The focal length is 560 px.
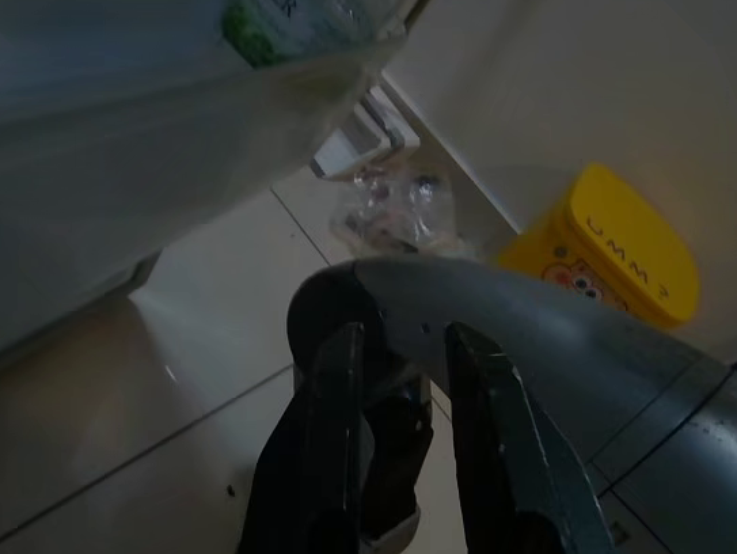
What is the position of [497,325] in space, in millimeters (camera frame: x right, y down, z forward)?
(64, 24, 272)

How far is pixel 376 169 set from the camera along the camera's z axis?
38.27 inches

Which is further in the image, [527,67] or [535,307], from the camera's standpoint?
[527,67]

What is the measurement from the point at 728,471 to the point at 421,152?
903 mm

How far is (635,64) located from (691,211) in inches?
9.48

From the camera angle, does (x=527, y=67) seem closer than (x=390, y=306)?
No

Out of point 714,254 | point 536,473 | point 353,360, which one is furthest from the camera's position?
point 714,254

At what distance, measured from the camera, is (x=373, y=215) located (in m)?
0.910

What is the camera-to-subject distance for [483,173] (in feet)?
3.368

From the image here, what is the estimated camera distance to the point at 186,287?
66.4 centimetres

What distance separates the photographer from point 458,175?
3.408 feet

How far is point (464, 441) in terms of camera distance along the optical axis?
90mm

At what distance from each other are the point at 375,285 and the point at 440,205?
627 millimetres

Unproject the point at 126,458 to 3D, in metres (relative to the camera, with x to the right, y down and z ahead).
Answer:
(-0.225, 0.169, 0.511)

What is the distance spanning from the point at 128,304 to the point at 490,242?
669 mm

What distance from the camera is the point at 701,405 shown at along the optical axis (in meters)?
0.206

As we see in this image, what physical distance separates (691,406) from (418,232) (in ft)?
2.293

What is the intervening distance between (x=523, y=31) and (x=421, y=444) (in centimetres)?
73.3

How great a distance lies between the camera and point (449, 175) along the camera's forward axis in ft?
3.409

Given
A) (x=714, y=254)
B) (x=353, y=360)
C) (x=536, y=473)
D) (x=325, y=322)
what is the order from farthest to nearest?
(x=714, y=254) → (x=325, y=322) → (x=353, y=360) → (x=536, y=473)

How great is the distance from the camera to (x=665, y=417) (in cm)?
20.8

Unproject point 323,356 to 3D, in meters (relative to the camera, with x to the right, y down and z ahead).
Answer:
(-0.008, 0.014, 0.095)
